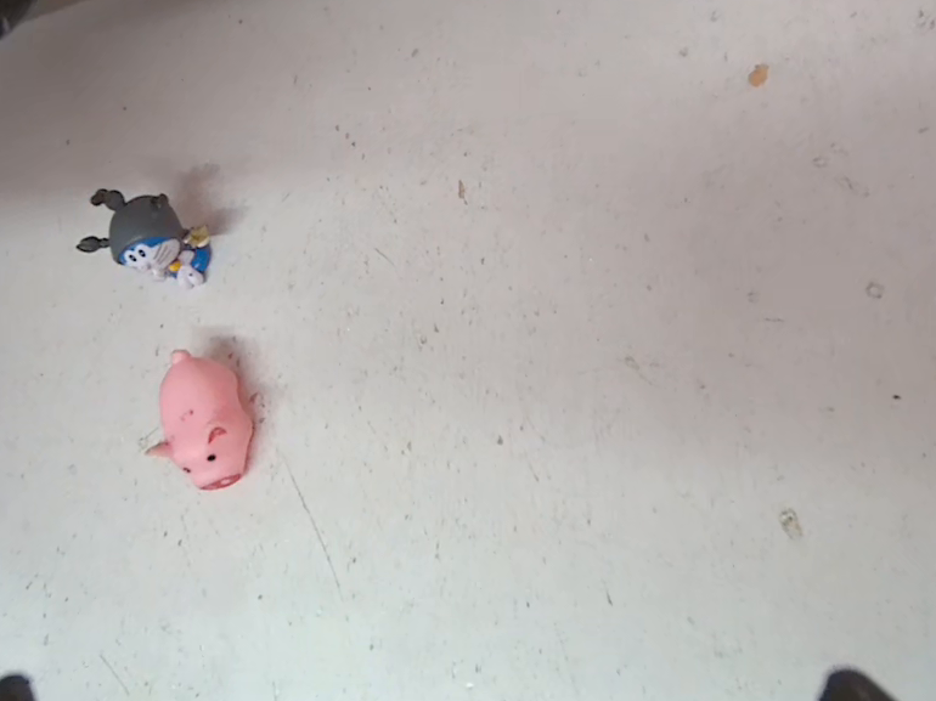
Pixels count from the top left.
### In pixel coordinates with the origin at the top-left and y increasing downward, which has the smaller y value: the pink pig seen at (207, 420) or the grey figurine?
the grey figurine

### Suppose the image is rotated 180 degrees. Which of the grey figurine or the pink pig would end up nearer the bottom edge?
the grey figurine

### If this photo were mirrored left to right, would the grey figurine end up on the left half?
no

